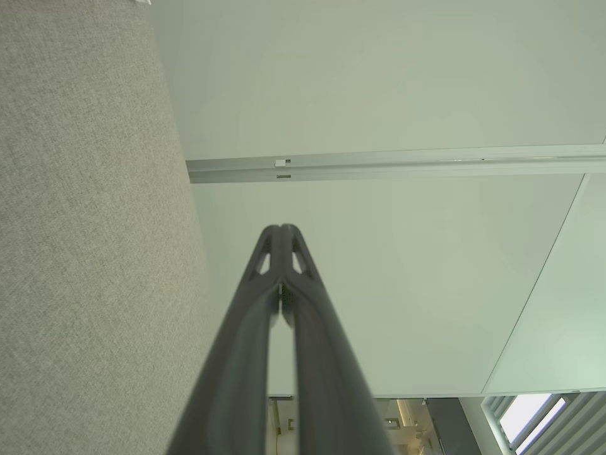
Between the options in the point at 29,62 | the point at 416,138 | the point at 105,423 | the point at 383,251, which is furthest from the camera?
the point at 383,251

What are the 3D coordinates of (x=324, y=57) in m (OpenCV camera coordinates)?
(0.041, -0.316, 0.571)

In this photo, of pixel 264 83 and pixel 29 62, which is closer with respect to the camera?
pixel 29 62

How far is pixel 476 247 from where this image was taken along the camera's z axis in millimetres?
841

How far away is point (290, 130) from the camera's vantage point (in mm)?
648

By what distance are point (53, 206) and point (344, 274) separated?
781 millimetres

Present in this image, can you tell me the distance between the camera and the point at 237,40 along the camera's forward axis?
0.55 m

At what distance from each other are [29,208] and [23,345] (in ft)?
0.23

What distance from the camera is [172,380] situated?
1.050 feet

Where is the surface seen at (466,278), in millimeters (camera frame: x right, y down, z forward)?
(448, 140, 902)

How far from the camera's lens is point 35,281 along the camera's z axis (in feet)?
0.49

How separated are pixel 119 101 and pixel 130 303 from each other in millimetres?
165

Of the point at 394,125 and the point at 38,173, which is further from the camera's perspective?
the point at 394,125

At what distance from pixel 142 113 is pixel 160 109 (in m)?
0.04

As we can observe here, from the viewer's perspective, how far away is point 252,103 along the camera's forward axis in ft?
2.02

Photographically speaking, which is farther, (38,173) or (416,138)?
(416,138)

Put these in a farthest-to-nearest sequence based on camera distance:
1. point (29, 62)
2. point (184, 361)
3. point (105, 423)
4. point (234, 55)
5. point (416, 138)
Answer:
point (416, 138) → point (234, 55) → point (184, 361) → point (105, 423) → point (29, 62)

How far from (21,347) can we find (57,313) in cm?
2.7

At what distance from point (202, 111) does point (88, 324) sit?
53.8cm

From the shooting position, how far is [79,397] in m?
0.18

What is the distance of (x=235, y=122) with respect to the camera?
0.64m

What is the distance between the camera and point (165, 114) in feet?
1.04

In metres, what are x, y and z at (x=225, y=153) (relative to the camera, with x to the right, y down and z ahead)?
(-0.174, -0.167, 0.682)
